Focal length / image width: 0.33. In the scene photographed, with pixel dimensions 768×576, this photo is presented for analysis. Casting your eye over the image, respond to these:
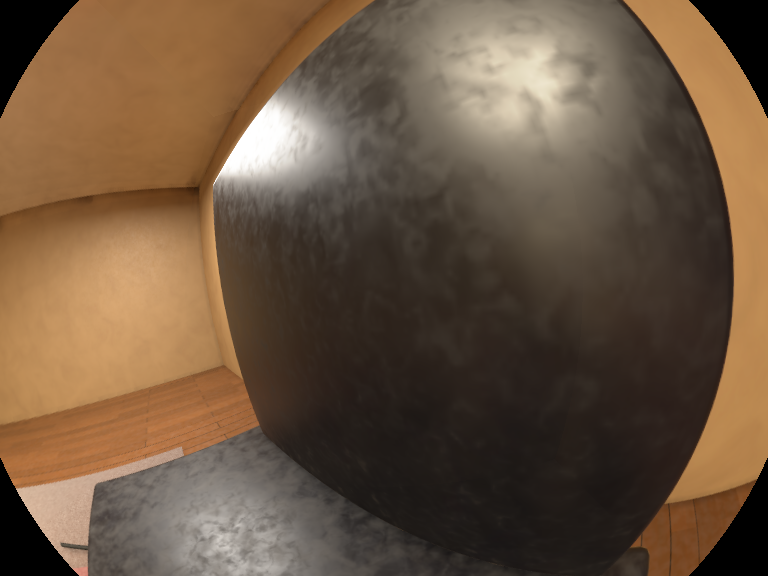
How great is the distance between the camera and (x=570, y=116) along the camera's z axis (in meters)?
0.115

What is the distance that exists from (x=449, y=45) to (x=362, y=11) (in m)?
0.185

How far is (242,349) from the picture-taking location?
0.616 m

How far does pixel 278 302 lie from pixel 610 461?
493 mm

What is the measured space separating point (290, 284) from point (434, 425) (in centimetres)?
28.1

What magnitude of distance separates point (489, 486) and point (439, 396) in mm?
130

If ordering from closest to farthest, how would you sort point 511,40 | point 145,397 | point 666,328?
point 666,328 < point 511,40 < point 145,397

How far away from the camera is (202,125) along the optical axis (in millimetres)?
1857

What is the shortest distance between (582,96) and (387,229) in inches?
8.26

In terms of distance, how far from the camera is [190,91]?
1.303 metres

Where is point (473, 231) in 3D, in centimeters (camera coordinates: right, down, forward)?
(6.9, -4.4, 18.4)

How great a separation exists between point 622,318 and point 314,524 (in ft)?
2.018

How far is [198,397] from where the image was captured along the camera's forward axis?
2170 millimetres

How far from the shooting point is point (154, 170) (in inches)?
85.61

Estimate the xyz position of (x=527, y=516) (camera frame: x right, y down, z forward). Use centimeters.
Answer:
(16.4, 26.0, 17.0)

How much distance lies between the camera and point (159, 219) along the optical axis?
2.705 m

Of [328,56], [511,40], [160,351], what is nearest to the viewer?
[511,40]

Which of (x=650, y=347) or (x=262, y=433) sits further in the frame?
(x=262, y=433)

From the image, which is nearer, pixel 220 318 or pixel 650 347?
pixel 650 347

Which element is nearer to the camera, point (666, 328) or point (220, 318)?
point (666, 328)

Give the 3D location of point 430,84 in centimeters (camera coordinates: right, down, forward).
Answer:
(4.3, -18.7, 17.7)

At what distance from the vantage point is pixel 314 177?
0.296m

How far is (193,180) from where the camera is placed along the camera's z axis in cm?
293.1
